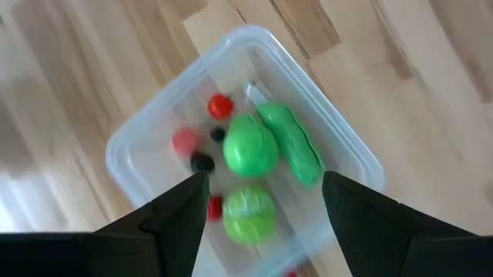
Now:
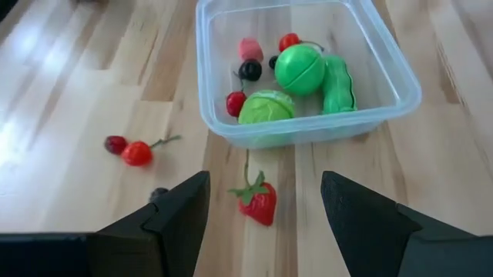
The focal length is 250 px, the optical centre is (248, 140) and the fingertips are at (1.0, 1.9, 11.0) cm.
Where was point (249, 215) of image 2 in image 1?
out of view
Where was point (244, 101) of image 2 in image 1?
[221, 204]
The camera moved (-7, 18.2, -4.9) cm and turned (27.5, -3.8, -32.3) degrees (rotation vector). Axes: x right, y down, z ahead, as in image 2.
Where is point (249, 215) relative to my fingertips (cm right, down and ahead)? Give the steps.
In image 1: out of view, so can't triangulate
Depth by eye ≈ 20.3 cm
Right of the camera = (x - centre x) × depth / focal length = (249 - 248) × 20.3 / 250 = 0.1 cm
Down from the camera = (y - centre y) × depth / focal length = (215 - 140) × 20.3 / 250 = 6.1 cm
From the fingertips = (right, down, depth) - fingertips = (0.1, 6.1, 20.3) - (1.0, 1.9, 11.0) = (-0.9, 4.2, 9.3) cm
Between the fingers? no
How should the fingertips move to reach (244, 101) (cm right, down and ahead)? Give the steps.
In image 1: (221, 204)
Lens distortion: small
Without the rotation = (221, 204) rotated by (-27.5, 3.8, 32.3) degrees = (156, 324)
Parallax in y = 324 - 101 = 223 px
Pixels from centre = 324 - 140 = 184 px
Depth = (focal length × move down - pixels from centre × move ahead) / parallax = (250 × 18.2 - 184 × (-4.9)) / 223 = (4550 - (-901.6)) / 223 = 5451.6 / 223 = 24.4 cm
Right of the camera = (x - centre x) × depth / focal length = (244 - 248) × 24.4 / 250 = -0.4 cm
Down from the camera = (y - centre y) × depth / focal length = (101 - 140) × 24.4 / 250 = -3.8 cm
From the fingertips = (right, down, depth) - fingertips = (-0.4, -3.8, 24.4) - (1.0, 1.9, 11.0) = (-1.4, -5.7, 13.4) cm
Between the fingers? no
